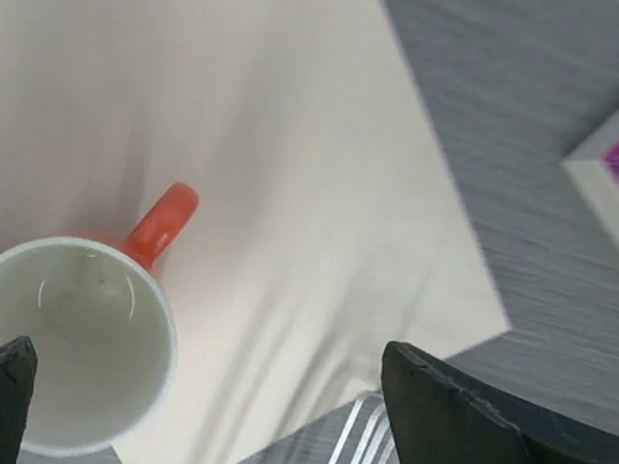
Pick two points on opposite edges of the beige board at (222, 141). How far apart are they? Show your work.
Real size ≈ 22.5 cm
Endpoints: (18, 244), (402, 51)
Size in the image = √((402 − 18)² + (244 − 51)²) = 430 px
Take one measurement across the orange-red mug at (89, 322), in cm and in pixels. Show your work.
Real size ≈ 7.7 cm
Endpoints: (56, 236), (131, 428)
Size in the image = √((131 − 56)² + (428 − 236)²) = 206 px
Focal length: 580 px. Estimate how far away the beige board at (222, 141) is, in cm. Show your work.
Distance from the camera = focal length × real size / size in the image = 580 × 22.5 / 430 = 30.3 cm
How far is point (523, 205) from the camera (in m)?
0.339
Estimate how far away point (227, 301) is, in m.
0.316
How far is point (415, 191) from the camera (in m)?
0.312
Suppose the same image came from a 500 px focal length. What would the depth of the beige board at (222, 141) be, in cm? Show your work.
Distance from the camera = focal length × real size / size in the image = 500 × 22.5 / 430 = 26.2 cm
